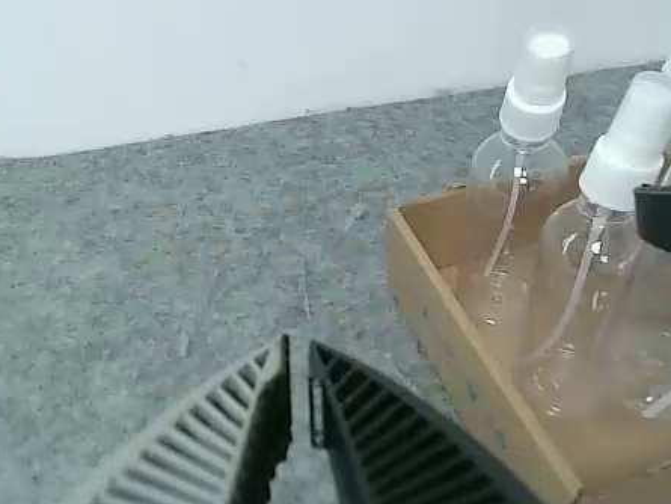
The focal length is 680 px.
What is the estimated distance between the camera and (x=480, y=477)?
88 millimetres

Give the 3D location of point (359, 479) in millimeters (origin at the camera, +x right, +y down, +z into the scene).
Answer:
(3, 30, 91)

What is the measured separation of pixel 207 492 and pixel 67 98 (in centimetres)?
37.8

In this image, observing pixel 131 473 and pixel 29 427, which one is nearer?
pixel 131 473

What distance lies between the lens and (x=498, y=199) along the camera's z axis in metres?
0.27

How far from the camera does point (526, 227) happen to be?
285 mm

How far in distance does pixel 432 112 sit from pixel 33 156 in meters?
0.26

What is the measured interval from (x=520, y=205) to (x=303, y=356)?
11.8cm

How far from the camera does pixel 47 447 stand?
0.28 metres

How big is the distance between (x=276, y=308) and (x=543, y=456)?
154 mm

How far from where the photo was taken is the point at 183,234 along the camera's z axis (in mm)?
376

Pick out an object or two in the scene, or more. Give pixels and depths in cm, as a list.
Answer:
- box [477, 361]: 25.1 cm

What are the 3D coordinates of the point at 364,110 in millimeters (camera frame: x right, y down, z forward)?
(20, -96, 463)

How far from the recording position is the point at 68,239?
0.38 m

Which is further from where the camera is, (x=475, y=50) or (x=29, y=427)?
(x=475, y=50)

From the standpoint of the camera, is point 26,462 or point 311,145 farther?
point 311,145

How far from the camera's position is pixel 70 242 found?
0.38 meters

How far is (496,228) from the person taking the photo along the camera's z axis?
0.28 meters
